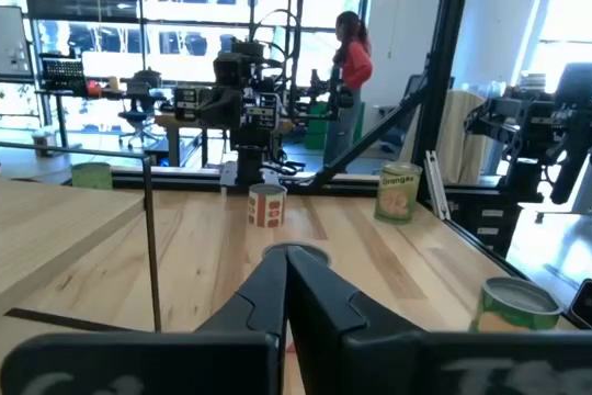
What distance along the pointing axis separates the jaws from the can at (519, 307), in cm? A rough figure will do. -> ~17 cm
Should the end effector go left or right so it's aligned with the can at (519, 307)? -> right
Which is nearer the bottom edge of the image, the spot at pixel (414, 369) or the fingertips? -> the spot at pixel (414, 369)
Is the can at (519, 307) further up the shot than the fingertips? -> no
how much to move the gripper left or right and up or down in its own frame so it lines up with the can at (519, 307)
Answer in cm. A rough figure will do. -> 23 cm right, then 14 cm down
